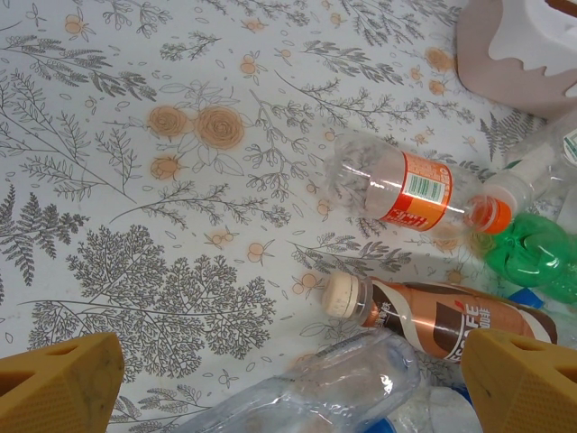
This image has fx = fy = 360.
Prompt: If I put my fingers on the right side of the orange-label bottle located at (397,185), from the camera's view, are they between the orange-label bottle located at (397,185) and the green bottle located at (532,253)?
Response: yes

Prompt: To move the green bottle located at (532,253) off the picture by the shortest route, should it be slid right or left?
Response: right

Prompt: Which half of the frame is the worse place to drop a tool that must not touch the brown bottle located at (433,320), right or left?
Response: right

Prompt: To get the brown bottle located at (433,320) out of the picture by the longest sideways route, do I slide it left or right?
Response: left

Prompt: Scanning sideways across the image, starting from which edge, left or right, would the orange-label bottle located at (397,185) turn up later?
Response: left

